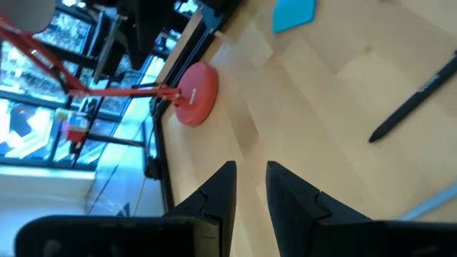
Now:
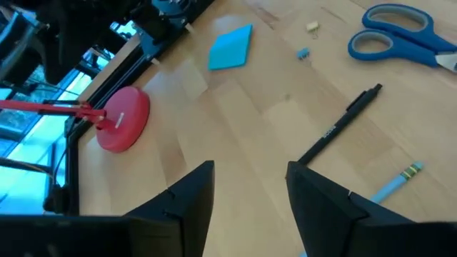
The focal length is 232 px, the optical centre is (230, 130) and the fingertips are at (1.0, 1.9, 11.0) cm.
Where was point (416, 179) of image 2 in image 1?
out of view
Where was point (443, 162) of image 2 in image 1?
out of view
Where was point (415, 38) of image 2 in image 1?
out of view
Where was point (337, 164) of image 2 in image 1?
[439, 121]
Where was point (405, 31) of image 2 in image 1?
out of view
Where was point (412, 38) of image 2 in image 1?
out of view
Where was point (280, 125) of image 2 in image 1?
[360, 83]
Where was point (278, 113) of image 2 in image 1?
[356, 70]
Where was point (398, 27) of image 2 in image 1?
out of view
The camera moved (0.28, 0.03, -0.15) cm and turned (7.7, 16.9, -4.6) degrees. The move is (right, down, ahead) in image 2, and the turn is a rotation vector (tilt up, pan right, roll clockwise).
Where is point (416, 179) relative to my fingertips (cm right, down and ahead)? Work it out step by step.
In image 1: out of view, so can't triangulate
Depth by eye ≈ 21.2 cm
Right of the camera ≈ 17.3 cm
Down from the camera ≈ 4.5 cm
Offset = (right, down, depth) - fingertips = (17.3, 4.5, 21.2) - (1.0, 1.9, 11.0) = (16.3, 2.6, 10.2) cm
Would closing now pinch that exact spot? no
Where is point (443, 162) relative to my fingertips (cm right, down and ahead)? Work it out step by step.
In image 1: out of view, so can't triangulate
Depth by eye ≈ 20.6 cm
Right of the camera ≈ 19.1 cm
Down from the camera ≈ 2.9 cm
Offset = (right, down, depth) - fingertips = (19.1, 2.9, 20.6) - (1.0, 1.9, 11.0) = (18.1, 1.0, 9.6) cm
Would closing now pinch that exact spot? no
